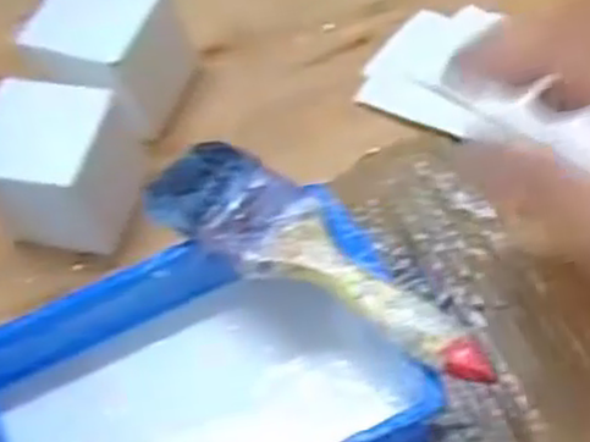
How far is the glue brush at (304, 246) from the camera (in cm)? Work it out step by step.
Opposite edges: (146, 186), (496, 374)
Physical span across the view ≈ 17.9 cm
Apparent span = √((496 − 146)² + (374 − 186)²) = 397 px
Focal length ≈ 920 px
Distance = focal length × physical span ÷ apparent span = 920 × 17.9 ÷ 397 = 41.5 cm
